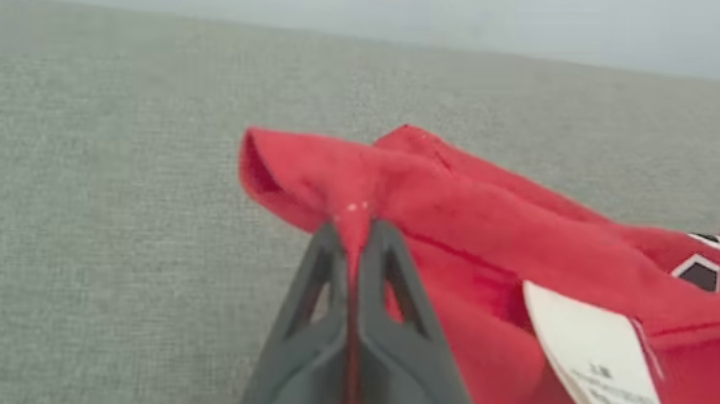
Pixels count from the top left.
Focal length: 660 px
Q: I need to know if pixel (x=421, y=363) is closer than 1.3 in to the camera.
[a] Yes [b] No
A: b
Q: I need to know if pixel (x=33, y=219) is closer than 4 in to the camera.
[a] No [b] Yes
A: a
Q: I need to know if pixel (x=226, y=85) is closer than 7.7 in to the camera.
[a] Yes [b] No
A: b
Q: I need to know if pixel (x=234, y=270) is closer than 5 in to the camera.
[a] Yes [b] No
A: b
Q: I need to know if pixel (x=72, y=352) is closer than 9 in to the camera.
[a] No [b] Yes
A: b
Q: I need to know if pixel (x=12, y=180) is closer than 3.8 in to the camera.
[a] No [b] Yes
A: a
